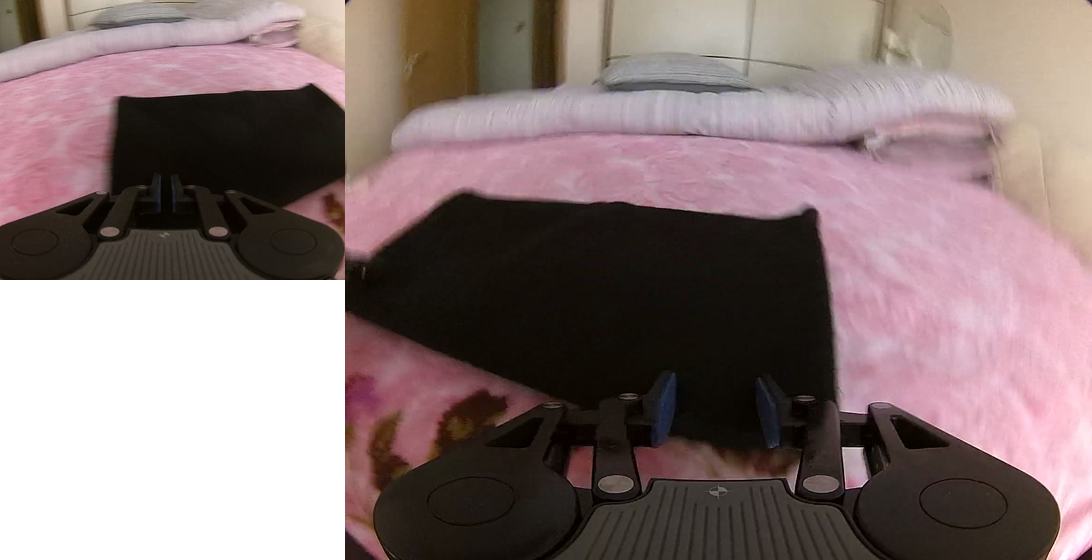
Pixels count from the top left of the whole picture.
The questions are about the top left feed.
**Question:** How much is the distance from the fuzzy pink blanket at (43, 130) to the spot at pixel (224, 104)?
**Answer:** Approximately 31.8 cm.

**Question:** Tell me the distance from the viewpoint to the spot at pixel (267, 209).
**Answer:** 7.4 cm from the camera.

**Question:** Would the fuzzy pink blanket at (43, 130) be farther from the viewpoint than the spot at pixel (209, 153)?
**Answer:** yes

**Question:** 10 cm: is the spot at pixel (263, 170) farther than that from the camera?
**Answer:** yes

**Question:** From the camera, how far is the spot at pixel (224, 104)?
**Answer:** That's 27.1 cm.

